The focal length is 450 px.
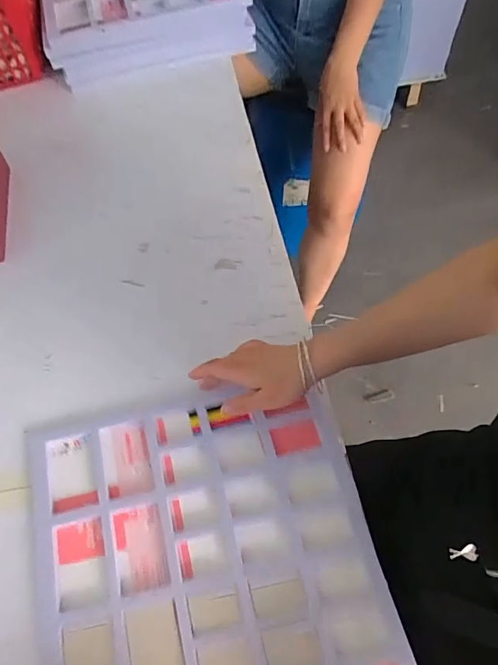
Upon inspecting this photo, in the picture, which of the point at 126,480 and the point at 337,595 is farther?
the point at 126,480

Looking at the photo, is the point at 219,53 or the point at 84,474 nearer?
the point at 84,474

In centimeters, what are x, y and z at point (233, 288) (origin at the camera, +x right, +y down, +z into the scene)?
(-2.3, -5.1, 64.9)

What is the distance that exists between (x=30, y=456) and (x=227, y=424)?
24.1cm

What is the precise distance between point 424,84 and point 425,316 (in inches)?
69.47

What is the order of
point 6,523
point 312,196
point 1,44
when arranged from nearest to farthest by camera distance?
point 6,523, point 1,44, point 312,196

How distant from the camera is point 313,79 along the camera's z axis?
1.166 meters

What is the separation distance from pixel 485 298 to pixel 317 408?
20.3 centimetres

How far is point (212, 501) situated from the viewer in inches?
18.49

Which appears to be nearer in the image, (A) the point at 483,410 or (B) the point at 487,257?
(B) the point at 487,257

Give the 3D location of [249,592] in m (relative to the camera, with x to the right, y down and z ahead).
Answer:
(0.001, 0.265, 0.410)

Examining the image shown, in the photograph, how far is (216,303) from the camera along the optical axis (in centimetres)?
63.7

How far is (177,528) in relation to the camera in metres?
0.451

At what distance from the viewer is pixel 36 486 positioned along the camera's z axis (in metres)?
0.490

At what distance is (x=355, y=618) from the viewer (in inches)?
15.42

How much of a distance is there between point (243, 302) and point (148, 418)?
0.208 m

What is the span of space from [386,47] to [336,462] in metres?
0.967

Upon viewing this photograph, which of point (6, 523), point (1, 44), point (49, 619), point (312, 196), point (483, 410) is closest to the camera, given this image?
point (49, 619)

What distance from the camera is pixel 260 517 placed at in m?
0.462

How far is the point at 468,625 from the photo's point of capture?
0.340 meters

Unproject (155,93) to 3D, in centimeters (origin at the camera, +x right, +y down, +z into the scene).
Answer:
(-17.3, -41.2, 91.2)

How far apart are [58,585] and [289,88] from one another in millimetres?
1133

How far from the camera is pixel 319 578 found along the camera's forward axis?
1.365ft
